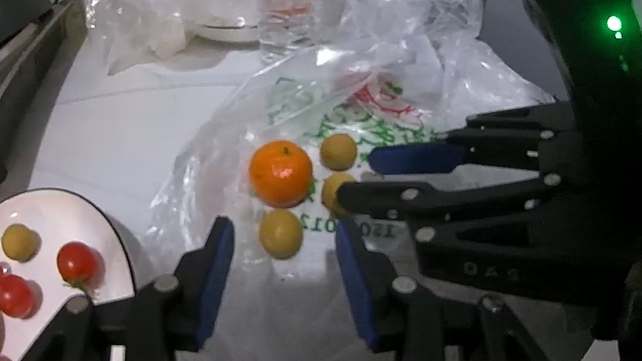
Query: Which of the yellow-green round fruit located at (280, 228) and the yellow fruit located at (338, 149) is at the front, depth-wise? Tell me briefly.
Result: That's the yellow-green round fruit.
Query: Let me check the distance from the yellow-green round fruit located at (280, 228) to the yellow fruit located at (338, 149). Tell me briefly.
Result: approx 7.6 cm
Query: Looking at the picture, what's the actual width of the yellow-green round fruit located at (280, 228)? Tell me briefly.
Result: Close to 2.3 cm.
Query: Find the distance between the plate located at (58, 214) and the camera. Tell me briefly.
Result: Roughly 15.8 cm.
